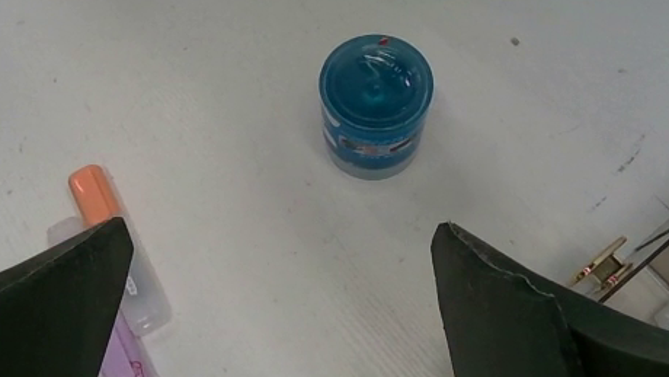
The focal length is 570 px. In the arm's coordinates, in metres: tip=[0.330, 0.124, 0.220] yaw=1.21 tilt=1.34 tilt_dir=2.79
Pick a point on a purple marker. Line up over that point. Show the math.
Purple marker: at (127, 374)
Going straight down, the gripper lands at: (311, 352)
Gap right in the image ≈ -0.104 m
Gap up in the image ≈ -0.014 m
Image right, in the arm's axes = (cos(yaw), sin(yaw)) = (cos(1.21), sin(1.21)) = (0.353, 0.936)
Image up, in the arm's axes = (-sin(yaw), cos(yaw)) = (-0.936, 0.353)
Move = gap right × image right + gap up × image up = -0.104 × (0.353, 0.936) + (-0.014) × (-0.936, 0.353) = (-0.024, -0.102) m
Goal = tip + move = (0.330, 0.124) + (-0.024, -0.102) = (0.306, 0.022) m
Length of the move = √((-0.024)² + (-0.102)²) = 0.105 m
Lined up before the move (within 0.02 m)? 0.105 ≥ 0.02, so no
